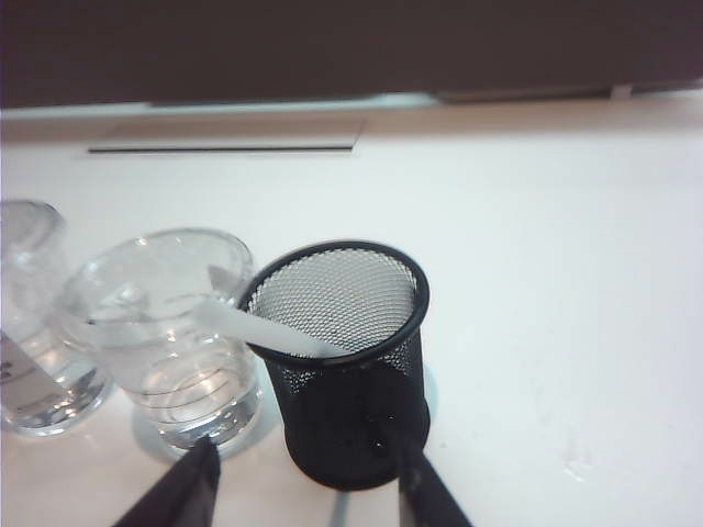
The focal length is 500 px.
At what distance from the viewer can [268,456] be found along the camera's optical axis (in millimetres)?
283

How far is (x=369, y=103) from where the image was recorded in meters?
0.73

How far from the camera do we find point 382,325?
26.5cm

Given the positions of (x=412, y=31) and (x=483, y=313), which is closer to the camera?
(x=483, y=313)

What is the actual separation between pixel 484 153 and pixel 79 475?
482 millimetres

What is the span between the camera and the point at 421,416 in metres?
0.27

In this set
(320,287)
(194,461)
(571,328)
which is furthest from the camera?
(571,328)

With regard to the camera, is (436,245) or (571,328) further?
(436,245)

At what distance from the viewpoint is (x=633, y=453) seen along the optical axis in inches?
10.32

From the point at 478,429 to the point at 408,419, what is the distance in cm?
4.9

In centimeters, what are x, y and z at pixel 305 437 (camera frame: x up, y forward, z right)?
(-8.8, 25.2, -2.6)

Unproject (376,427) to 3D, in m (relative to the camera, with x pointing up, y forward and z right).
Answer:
(-0.081, 0.245, 0.009)

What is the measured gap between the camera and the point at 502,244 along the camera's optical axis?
0.42 metres

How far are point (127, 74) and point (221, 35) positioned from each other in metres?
0.17

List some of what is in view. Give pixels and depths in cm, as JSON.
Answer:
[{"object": "holder", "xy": [346, 374], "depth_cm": 21.4}, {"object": "slanting straw", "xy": [265, 327], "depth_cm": 22.3}]

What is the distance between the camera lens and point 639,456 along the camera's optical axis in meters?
0.26

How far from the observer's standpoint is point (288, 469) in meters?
0.28

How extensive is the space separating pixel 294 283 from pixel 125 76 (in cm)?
64.3
